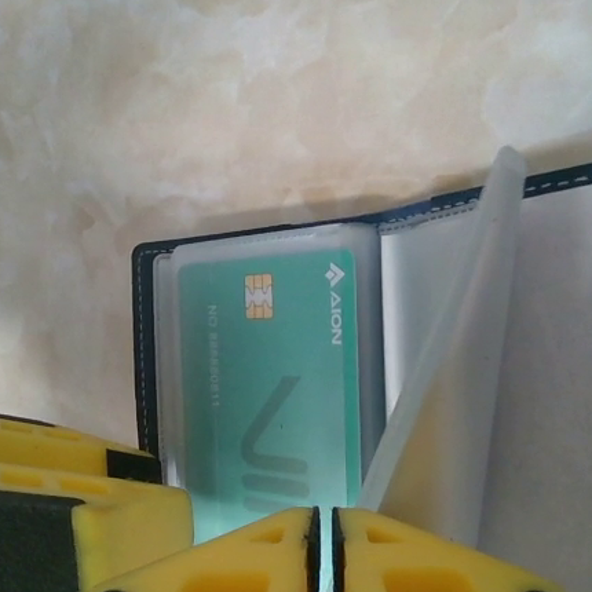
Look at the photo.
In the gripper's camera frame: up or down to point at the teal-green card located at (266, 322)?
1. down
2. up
2
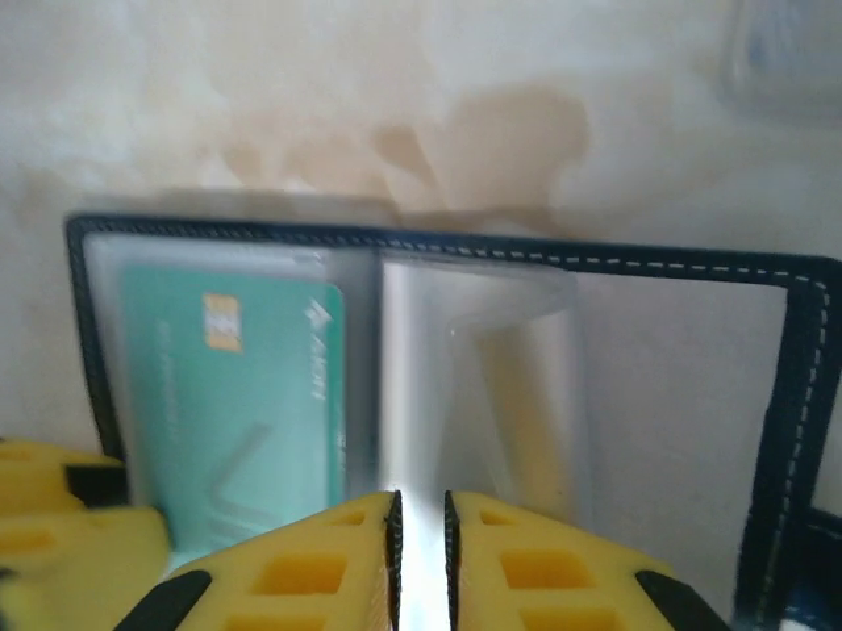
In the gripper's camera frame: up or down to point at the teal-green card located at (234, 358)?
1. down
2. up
2
